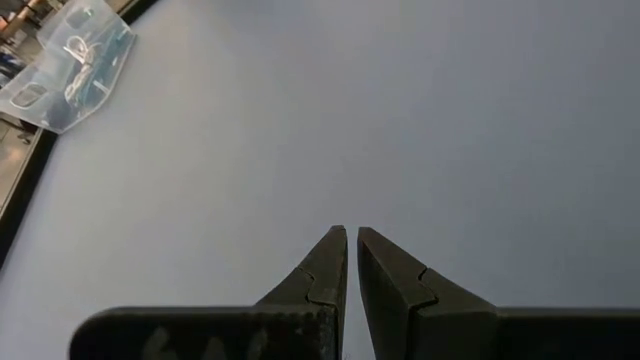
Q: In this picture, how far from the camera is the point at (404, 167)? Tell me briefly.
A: Approximately 16.7 cm.
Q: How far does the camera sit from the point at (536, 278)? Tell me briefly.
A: It's roughly 12.0 cm from the lens.
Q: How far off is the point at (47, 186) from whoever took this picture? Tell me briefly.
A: Around 41.4 cm.
